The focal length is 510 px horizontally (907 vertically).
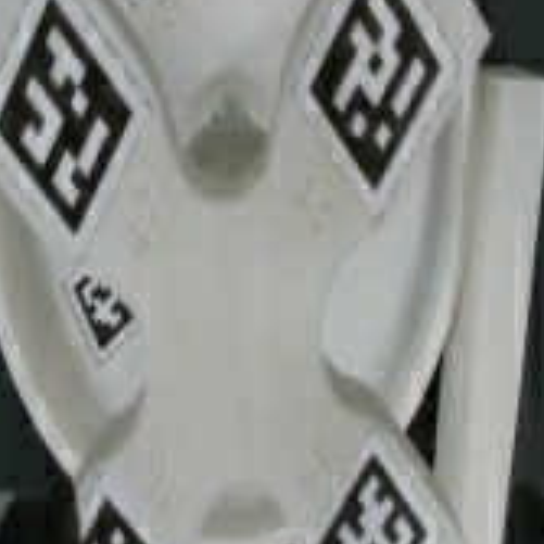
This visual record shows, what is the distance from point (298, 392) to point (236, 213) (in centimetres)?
2.8

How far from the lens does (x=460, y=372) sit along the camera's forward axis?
0.224 m

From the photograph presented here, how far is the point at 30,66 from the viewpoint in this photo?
0.104 m

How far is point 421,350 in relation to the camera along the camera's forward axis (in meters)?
0.230

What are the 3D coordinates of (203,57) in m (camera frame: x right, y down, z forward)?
(-0.028, -0.050, 0.210)

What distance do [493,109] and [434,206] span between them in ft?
0.112

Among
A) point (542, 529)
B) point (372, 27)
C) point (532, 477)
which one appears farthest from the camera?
point (532, 477)

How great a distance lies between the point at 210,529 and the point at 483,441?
12.4cm

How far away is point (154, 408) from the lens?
0.117 metres

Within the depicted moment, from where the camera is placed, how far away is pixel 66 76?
105mm

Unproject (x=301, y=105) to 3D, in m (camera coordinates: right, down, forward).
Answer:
(0.006, -0.019, 0.107)

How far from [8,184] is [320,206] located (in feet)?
0.217

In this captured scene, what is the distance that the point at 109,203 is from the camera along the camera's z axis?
10.8 cm

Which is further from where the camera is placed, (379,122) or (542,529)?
(379,122)

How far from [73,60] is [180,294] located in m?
0.035

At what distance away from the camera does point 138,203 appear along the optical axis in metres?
0.108

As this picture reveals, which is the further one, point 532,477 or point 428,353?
point 532,477

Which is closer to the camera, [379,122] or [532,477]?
[379,122]

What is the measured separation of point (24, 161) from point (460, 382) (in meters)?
0.182

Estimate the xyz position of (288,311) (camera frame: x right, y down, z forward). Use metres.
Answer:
(0.004, 0.005, 0.114)

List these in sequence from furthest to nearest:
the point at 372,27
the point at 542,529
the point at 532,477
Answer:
the point at 532,477 > the point at 372,27 > the point at 542,529

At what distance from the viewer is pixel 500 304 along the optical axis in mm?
210

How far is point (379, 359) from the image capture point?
23.9 centimetres
